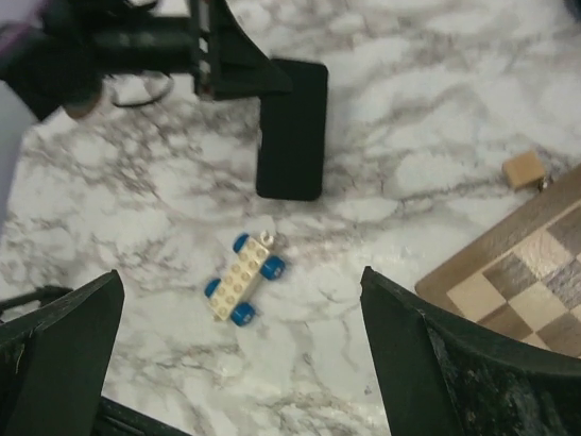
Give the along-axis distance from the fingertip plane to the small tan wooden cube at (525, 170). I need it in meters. 0.183 meters
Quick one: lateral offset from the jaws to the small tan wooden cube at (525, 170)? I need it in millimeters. right: 238 millimeters
